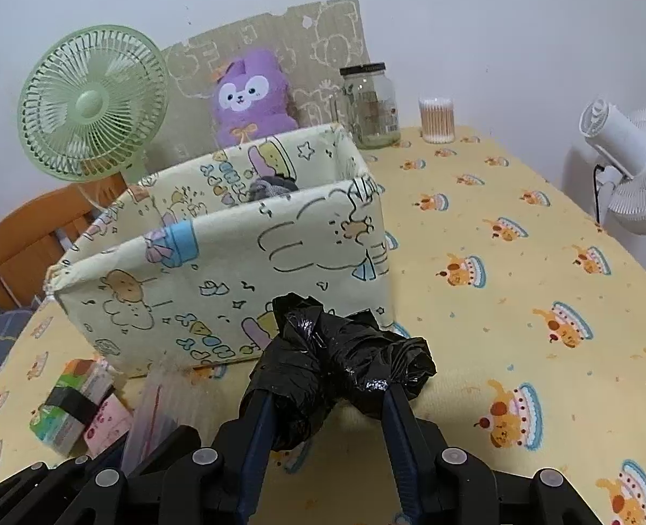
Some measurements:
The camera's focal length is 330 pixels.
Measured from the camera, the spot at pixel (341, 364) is 0.118 m away.
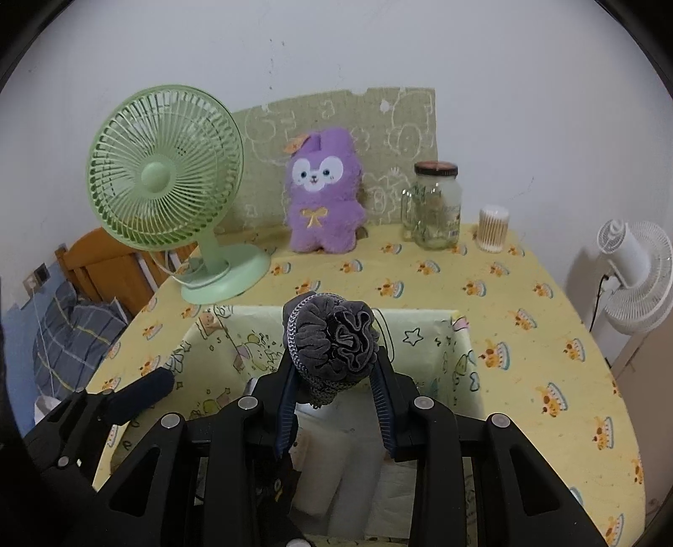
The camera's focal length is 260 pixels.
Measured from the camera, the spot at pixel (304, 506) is 0.124 m away.
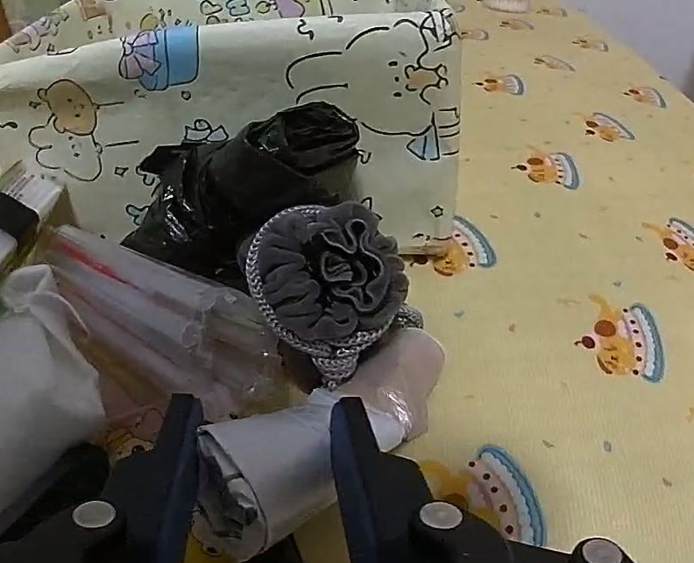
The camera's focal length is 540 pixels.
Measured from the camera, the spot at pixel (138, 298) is 0.137 m away.
